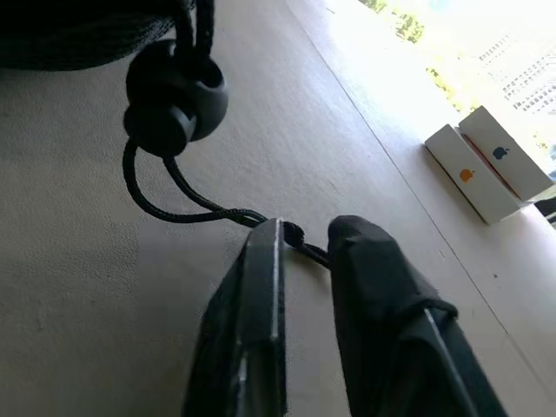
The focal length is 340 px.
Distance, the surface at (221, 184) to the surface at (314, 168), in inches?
2.3

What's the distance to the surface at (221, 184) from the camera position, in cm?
11.9

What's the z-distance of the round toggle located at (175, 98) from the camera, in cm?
7.0

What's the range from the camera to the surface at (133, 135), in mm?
79

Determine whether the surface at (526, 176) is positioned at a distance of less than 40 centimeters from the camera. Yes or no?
Yes.

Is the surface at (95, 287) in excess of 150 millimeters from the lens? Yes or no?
No.

